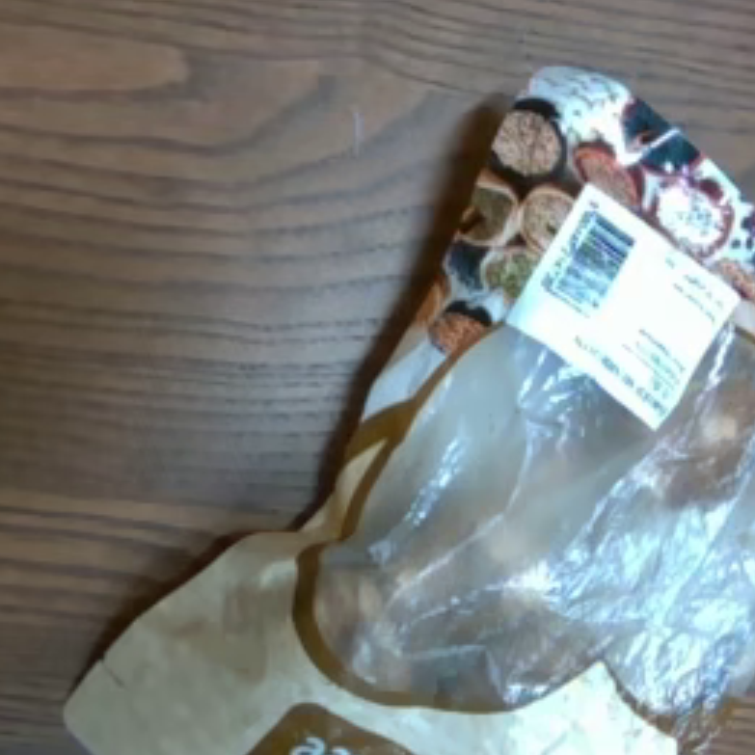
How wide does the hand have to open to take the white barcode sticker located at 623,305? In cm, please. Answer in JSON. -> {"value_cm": 4.6}
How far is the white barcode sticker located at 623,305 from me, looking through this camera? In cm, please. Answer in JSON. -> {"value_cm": 22.1}
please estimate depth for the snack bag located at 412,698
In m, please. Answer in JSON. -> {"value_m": 0.223}
